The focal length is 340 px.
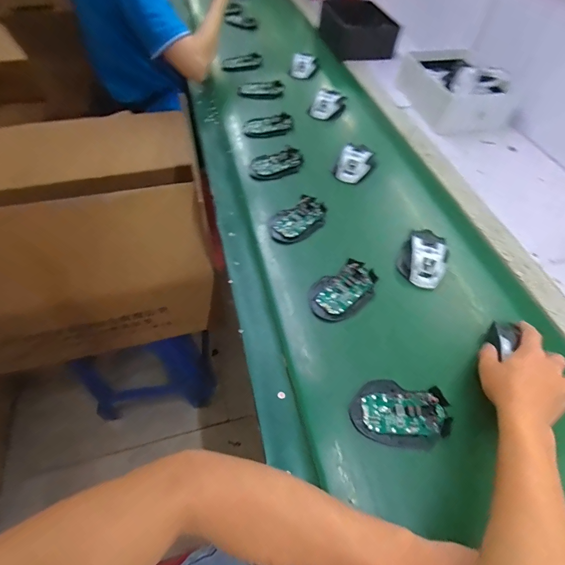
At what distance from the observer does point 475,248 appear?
58.1cm

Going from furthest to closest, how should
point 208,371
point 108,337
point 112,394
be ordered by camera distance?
1. point 208,371
2. point 112,394
3. point 108,337

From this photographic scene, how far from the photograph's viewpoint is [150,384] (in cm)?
103.9

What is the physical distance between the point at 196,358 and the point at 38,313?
50.2cm

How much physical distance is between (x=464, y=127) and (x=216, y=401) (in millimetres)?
1116

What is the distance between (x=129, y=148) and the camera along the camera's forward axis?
95.3 cm

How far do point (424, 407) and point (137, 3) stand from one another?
0.961m

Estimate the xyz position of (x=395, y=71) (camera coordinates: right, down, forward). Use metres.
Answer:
(0.317, -0.590, 0.943)

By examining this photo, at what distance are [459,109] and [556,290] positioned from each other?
0.473m

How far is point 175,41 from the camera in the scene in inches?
31.36

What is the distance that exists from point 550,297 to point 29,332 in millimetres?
899

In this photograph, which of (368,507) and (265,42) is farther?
(265,42)

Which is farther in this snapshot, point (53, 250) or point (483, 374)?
point (53, 250)

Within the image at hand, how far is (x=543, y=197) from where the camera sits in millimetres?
657

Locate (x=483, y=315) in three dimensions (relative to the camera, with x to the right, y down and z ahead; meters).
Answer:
(0.317, 0.052, 0.535)

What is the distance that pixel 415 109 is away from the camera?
840mm

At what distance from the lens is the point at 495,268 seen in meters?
0.560

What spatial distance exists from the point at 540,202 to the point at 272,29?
106.1 centimetres

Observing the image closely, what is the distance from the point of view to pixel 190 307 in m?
0.744

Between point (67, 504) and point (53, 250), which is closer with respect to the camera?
point (67, 504)

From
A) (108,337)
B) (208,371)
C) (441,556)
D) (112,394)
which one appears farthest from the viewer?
(208,371)

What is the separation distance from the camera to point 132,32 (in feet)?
2.556

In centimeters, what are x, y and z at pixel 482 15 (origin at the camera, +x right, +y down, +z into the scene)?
(55.1, -73.5, 91.7)
